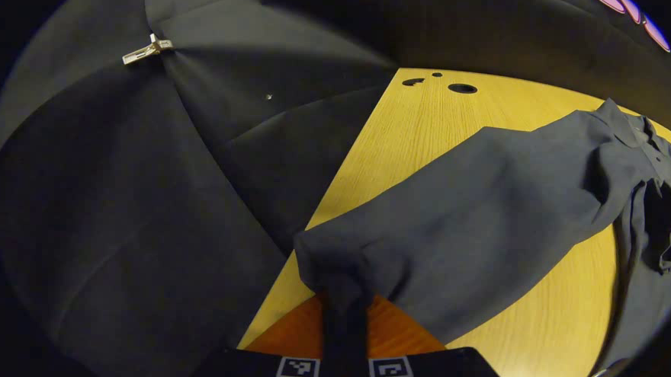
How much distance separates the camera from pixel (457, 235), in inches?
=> 6.1 inches
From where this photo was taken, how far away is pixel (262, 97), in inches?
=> 18.9 inches
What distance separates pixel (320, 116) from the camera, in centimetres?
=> 54.0 centimetres
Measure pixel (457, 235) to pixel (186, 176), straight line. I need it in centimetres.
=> 49.0 centimetres
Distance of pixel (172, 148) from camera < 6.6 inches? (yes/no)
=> No
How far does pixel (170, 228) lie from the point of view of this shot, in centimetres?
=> 40.4 centimetres
